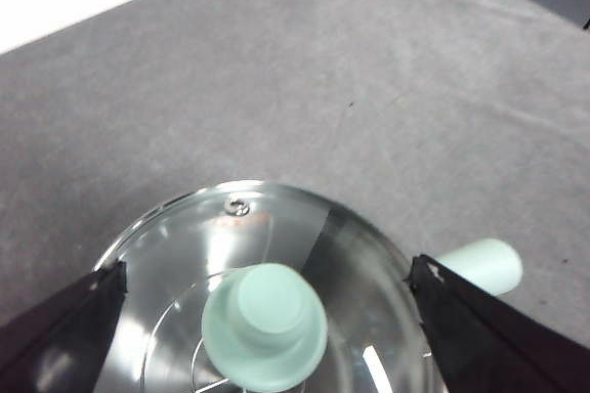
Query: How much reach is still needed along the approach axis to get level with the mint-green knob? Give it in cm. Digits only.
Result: 2.8
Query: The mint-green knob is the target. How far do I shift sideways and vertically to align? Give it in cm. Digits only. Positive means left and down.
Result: [0.3, 4.2]
